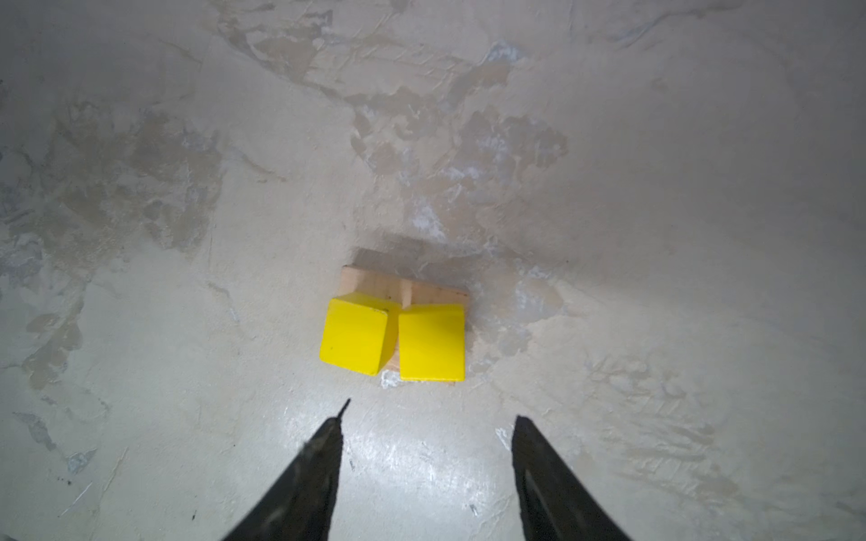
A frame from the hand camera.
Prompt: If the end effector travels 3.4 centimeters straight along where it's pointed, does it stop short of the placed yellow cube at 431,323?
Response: yep

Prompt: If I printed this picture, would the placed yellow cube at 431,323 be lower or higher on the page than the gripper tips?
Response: higher

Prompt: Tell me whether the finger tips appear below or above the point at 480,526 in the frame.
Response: above

